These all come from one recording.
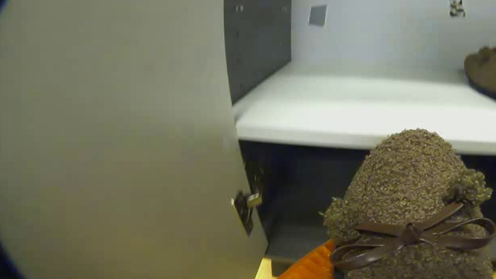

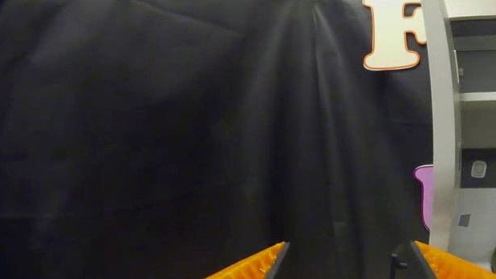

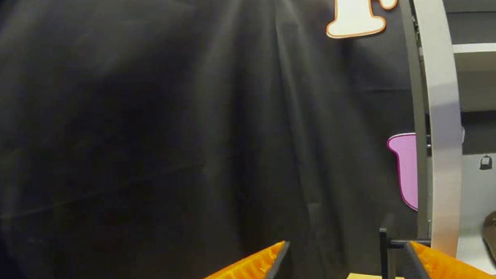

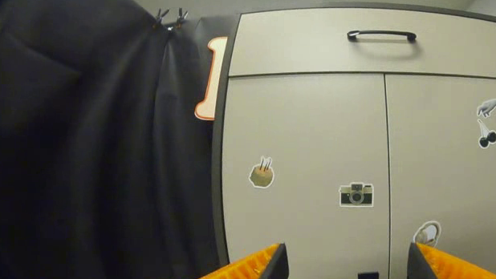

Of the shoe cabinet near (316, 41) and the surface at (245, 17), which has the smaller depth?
Going with the shoe cabinet near (316, 41).
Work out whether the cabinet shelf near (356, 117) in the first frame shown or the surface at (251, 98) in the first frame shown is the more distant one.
The surface at (251, 98) in the first frame shown is further away.
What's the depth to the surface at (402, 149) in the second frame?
It's roughly 57.6 cm from the lens.
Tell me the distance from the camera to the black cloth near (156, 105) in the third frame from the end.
Looks like 43.0 cm.
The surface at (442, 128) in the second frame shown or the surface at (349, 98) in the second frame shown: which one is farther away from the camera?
The surface at (349, 98) in the second frame shown is further away.
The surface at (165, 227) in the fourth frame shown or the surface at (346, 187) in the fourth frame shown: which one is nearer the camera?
the surface at (346, 187) in the fourth frame shown
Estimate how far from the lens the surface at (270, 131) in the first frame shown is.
Roughly 19.0 cm.
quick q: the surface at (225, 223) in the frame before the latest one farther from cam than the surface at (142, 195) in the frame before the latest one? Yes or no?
yes
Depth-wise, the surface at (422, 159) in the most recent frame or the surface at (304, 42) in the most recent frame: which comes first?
The surface at (422, 159) in the most recent frame is nearer the lens.
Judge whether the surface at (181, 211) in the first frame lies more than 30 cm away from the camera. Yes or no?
no
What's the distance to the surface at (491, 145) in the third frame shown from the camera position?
Its depth is about 39.4 cm.
